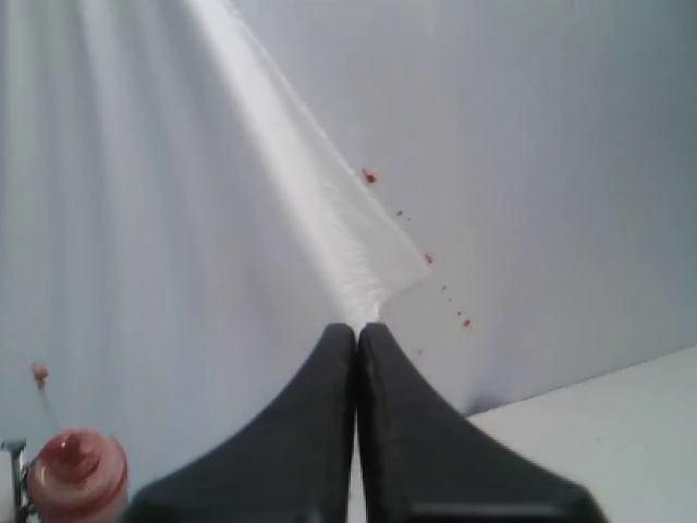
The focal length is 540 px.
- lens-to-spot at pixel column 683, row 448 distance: 54.5 cm
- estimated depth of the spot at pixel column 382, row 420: 7.8 cm
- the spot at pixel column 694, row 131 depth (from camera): 62.9 cm
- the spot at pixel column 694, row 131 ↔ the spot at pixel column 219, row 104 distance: 56.8 cm
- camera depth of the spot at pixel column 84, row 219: 79.0 cm
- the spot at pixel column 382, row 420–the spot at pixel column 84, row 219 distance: 81.4 cm
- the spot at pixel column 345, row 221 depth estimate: 70.3 cm
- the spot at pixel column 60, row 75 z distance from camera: 74.3 cm
